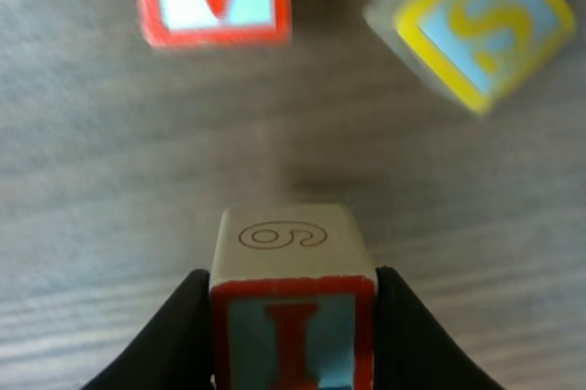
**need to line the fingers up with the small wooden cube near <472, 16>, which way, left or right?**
right

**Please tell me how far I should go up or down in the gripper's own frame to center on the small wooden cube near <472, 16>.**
0.049 meters up

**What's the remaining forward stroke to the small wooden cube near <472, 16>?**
about 0.029 meters

